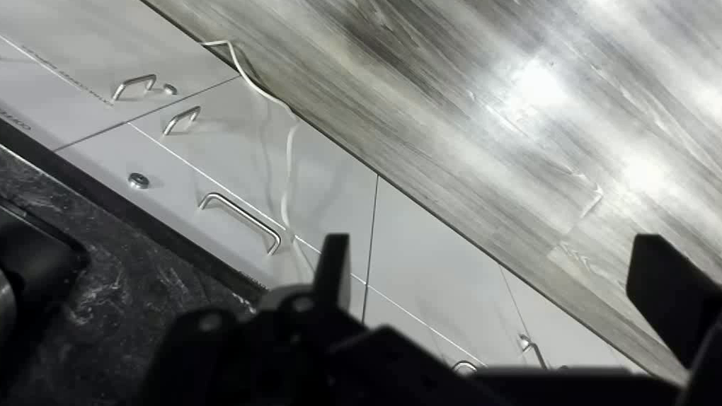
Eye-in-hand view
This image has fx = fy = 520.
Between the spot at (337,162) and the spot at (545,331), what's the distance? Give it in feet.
2.1
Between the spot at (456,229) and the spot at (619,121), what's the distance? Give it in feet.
1.8
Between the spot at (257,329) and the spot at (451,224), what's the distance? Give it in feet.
4.8
